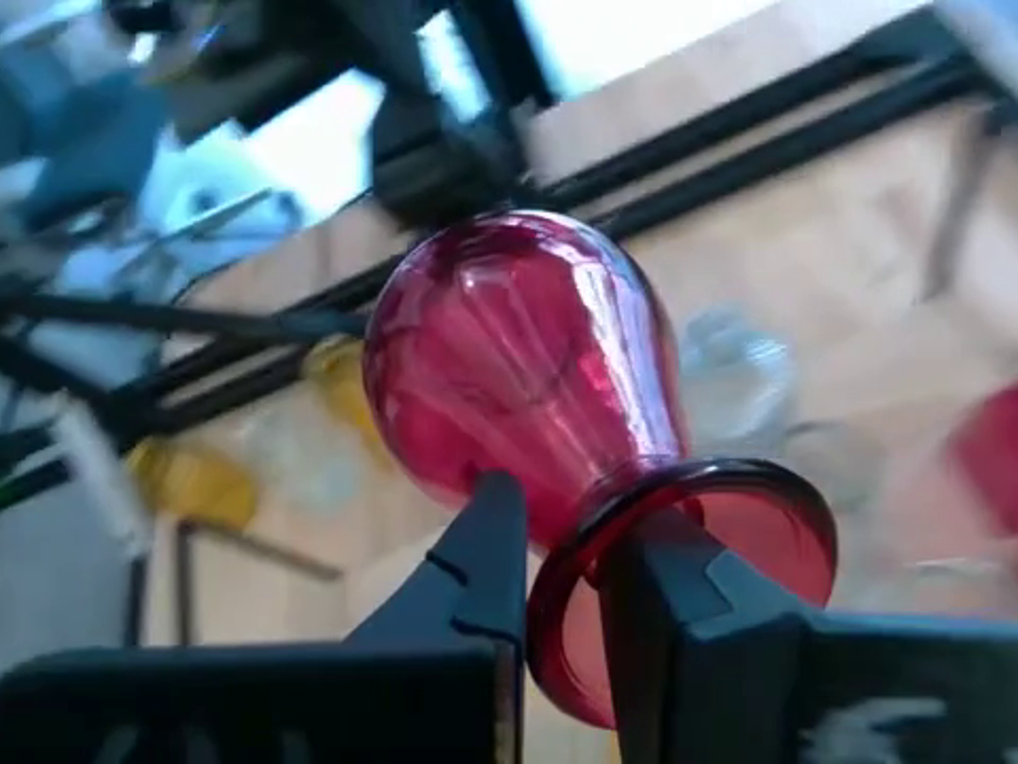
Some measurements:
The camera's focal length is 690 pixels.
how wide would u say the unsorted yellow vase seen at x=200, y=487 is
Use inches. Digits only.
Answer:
2.2
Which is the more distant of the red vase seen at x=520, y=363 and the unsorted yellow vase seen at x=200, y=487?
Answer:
unsorted yellow vase
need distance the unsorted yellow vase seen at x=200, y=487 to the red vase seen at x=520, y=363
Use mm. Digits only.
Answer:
469
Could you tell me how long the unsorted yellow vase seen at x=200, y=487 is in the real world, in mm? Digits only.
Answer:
100
